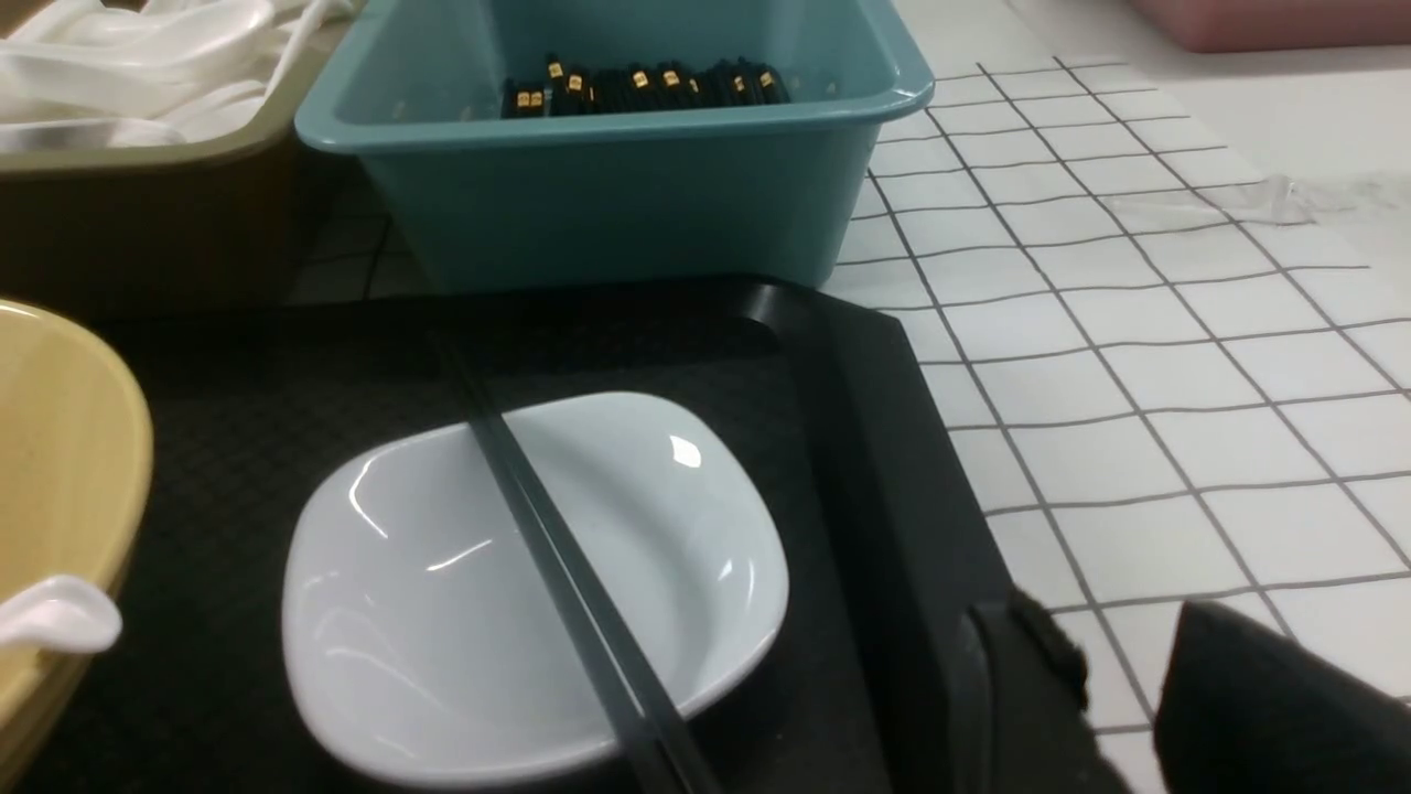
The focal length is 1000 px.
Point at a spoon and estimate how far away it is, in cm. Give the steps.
Pixel: (61, 615)
Edges: (61, 575), (61, 651)
Size in pixels = 651 - 575 = 76 px
Actual size ≈ 1.5 cm
Depth = focal length * actual size / size in pixels = 1000 * 1.5 / 76 = 19.7 cm
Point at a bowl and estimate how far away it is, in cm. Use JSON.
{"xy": [75, 422], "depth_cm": 25.3}
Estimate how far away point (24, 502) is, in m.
0.266
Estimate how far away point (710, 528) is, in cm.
27.8
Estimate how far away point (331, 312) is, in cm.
37.7
